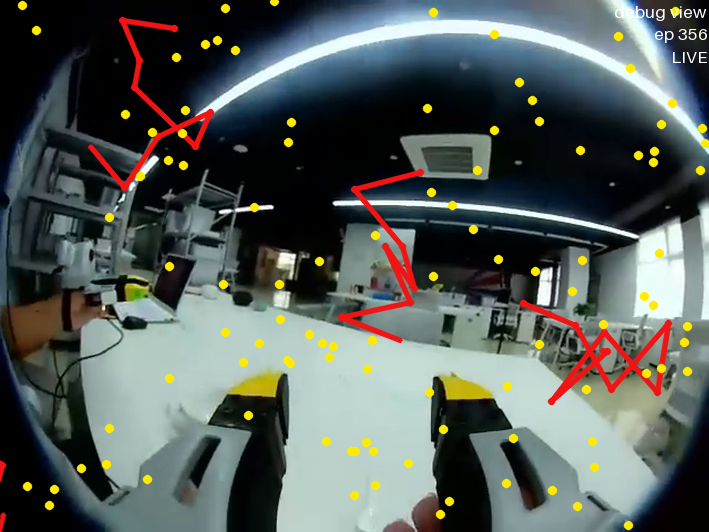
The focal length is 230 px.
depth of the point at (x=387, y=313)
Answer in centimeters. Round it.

128 cm

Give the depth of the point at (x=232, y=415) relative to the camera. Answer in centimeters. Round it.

6 cm

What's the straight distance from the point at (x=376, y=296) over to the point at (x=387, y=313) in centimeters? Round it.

269 cm

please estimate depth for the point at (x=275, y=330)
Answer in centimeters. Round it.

91 cm

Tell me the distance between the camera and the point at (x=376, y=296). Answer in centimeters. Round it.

396 cm

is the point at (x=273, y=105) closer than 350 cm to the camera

yes

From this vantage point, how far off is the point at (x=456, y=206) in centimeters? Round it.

365 cm

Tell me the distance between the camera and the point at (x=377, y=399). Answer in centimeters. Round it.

47 cm

